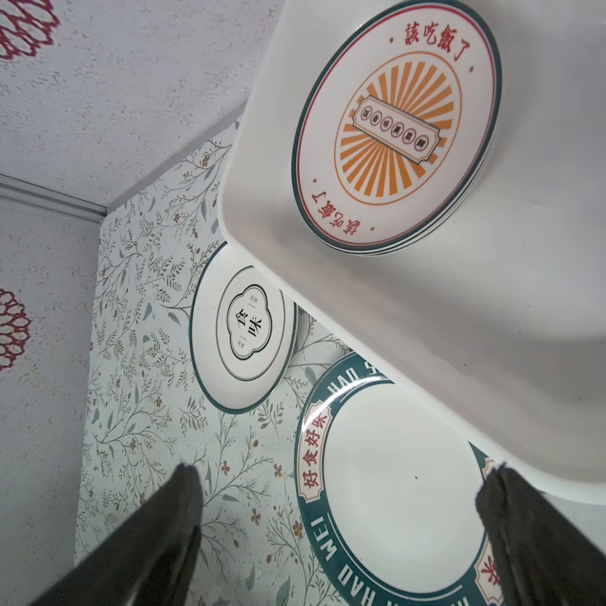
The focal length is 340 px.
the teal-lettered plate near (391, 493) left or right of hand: right
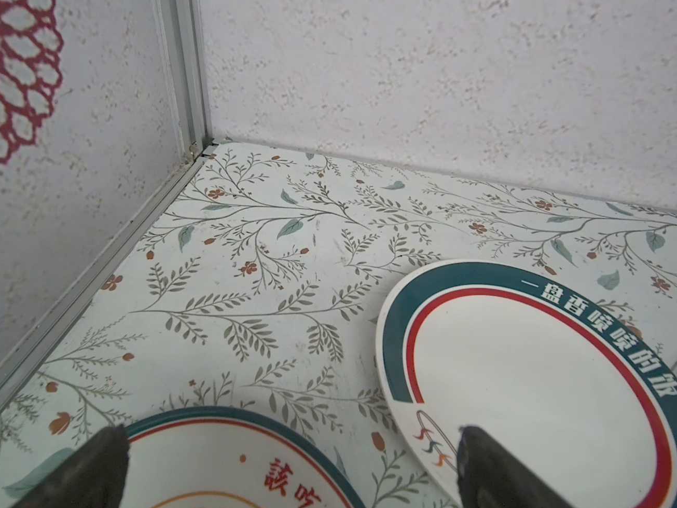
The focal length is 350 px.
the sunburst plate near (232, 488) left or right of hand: left
